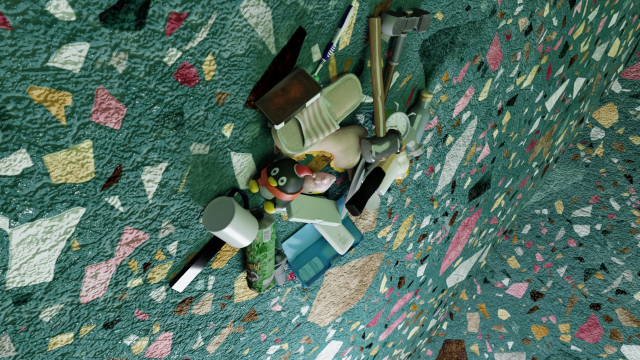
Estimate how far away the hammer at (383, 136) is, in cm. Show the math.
Opposite edges: (369, 18), (385, 159)
True span parallel to the image plane: about 32.2 cm
Span in the image = sqrt((385 - 369)^2 + (159 - 18)^2) = 142 px
Focal length: about 460 px
Distance from the camera = focal length * true span / span in the image = 460 * 32.2 / 142 = 104.3 cm
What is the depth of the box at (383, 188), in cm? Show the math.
Opposite edges: (399, 159), (364, 207)
True span parallel to the image plane: about 16.8 cm
Span in the image = sqrt((399 - 364)^2 + (207 - 159)^2) = 59 px
Distance from the camera = focal length * true span / span in the image = 460 * 16.8 / 59 = 131.0 cm
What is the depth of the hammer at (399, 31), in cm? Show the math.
Opposite edges: (428, 12), (379, 100)
True span parallel to the image plane: about 24.5 cm
Span in the image = sqrt((428 - 379)^2 + (100 - 12)^2) = 101 px
Distance from the camera = focal length * true span / span in the image = 460 * 24.5 / 101 = 111.6 cm
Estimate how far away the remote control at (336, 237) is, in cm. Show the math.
Opposite edges: (314, 224), (342, 254)
True span parallel to the image plane: about 11.4 cm
Span in the image = sqrt((342 - 314)^2 + (254 - 224)^2) = 41 px
Distance from the camera = focal length * true span / span in the image = 460 * 11.4 / 41 = 127.9 cm
